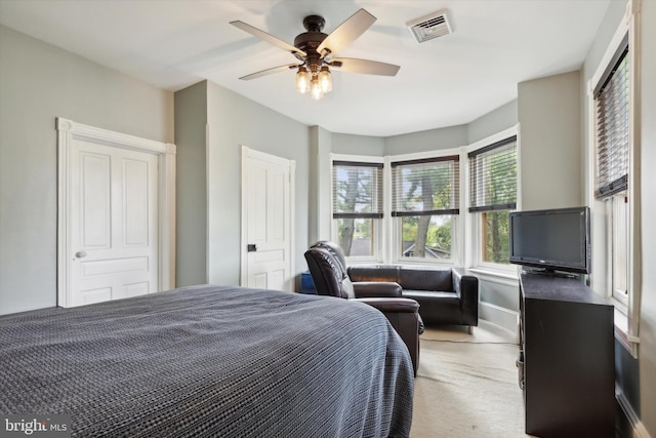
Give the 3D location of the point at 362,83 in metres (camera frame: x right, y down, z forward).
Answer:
(0.34, -1.36, 3.27)

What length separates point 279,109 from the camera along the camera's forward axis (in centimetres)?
402

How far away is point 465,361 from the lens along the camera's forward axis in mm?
2906

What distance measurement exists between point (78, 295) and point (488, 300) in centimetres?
431

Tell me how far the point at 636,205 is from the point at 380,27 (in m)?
1.88

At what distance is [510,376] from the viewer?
2605 mm

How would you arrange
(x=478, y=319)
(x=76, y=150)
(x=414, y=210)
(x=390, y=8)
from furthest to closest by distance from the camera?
(x=414, y=210)
(x=478, y=319)
(x=76, y=150)
(x=390, y=8)

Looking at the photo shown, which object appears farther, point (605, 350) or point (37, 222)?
point (37, 222)

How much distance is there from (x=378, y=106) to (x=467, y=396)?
120 inches

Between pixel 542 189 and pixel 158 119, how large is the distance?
3.89m

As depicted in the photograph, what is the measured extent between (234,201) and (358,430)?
8.76ft

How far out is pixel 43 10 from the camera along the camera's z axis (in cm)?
218

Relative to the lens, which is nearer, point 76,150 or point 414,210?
point 76,150

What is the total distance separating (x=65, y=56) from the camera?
8.74 ft

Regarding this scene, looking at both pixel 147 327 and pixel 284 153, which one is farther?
pixel 284 153

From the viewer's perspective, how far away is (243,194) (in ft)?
11.8

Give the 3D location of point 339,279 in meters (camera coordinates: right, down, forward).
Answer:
(0.10, 0.50, 2.69)

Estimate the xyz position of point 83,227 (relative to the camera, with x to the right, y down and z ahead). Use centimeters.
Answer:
(-209, 7, 279)

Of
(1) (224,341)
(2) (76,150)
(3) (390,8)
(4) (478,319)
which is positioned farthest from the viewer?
(4) (478,319)

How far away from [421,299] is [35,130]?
3897mm

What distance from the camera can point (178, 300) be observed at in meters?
1.71

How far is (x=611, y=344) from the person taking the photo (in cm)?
169

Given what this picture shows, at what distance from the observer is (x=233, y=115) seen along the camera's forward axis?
11.5 feet
